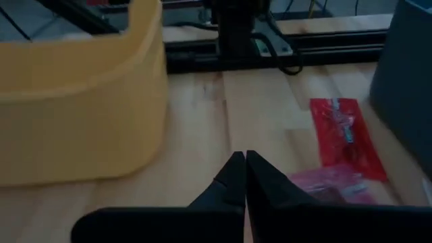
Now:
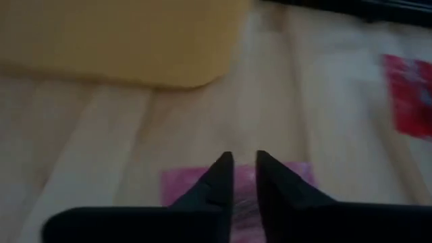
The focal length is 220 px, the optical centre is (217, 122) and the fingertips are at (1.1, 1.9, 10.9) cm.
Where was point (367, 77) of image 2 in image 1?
[295, 125]
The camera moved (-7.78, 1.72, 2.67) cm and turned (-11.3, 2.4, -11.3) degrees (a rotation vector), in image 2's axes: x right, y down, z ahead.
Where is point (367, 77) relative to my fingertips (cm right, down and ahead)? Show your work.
Match in image 1: (295, 125)
Lens distortion: small
Corrected for the turn = (295, 125) rotated by (11.3, -2.4, 11.3) degrees = (288, 96)
Shift in x = 288 − 367 = -79 px
Pixels from centre = 288 − 217 = 71 px
Depth = (focal length × move right − pixels from centre × move ahead) / shift = (220 × (-7.78) − 71 × 2.67) / (-79) = (-1711.6 − 189.57) / (-79) = -1901.17 / (-79) = 24.1 cm
Right of the camera ≈ 16.7 cm
Down from the camera ≈ -4.9 cm
From the fingertips = (right, down, depth) − fingertips = (16.7, -4.9, 24.1) − (1.1, 1.9, 10.9) = (15.6, -6.8, 13.2) cm
If I closed now, would that point be between the fingertips? no
